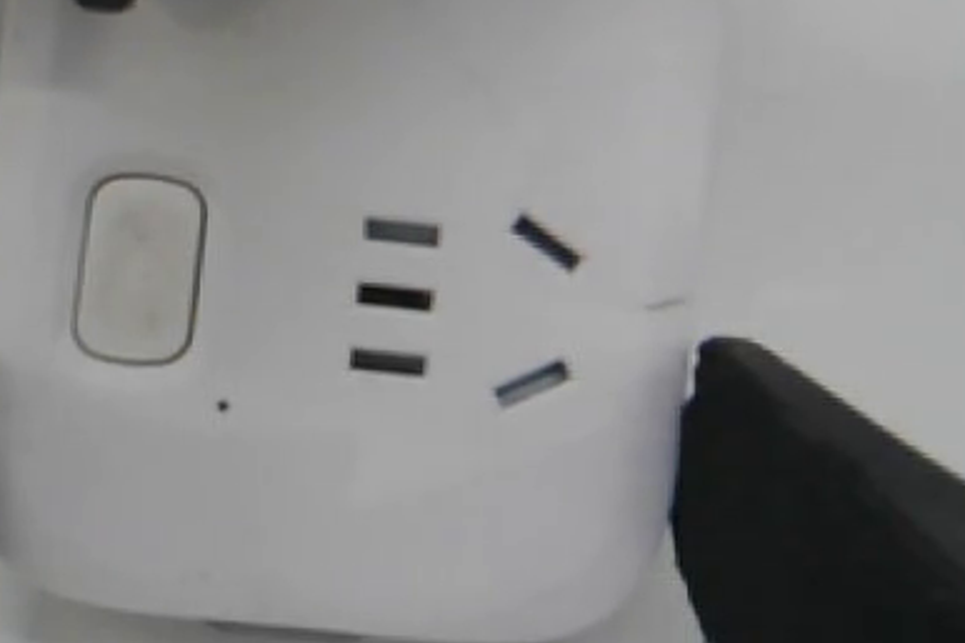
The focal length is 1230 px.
In the wrist-mounted camera's frame, is an up or a down shift needed to point at the end switch at (141, 268)? In the picture, up.
Say whether the arm needs to shift left or right to align with the end switch at (141, 268). Going by the photo, left.
